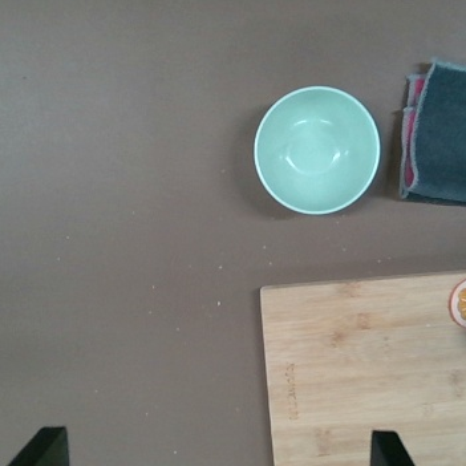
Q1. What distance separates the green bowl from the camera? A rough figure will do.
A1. 522mm.

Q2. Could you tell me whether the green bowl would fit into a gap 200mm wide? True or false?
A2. True.

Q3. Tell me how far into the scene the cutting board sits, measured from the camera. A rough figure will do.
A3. 569mm.

